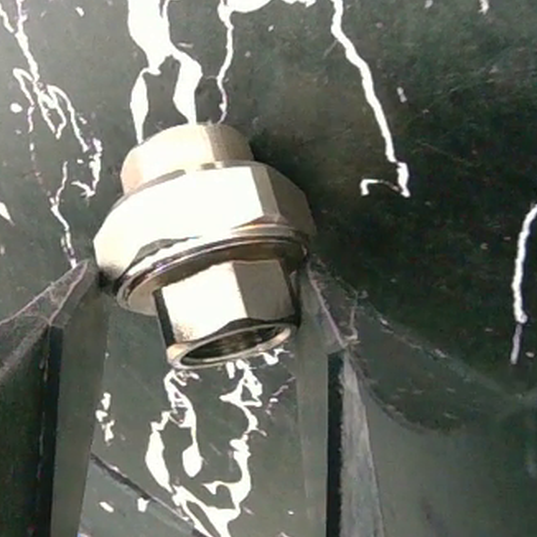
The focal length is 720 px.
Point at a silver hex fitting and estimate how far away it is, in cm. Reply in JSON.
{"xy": [203, 236], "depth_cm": 13.0}
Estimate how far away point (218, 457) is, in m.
0.215
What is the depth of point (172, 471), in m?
0.236
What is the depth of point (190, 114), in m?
0.160
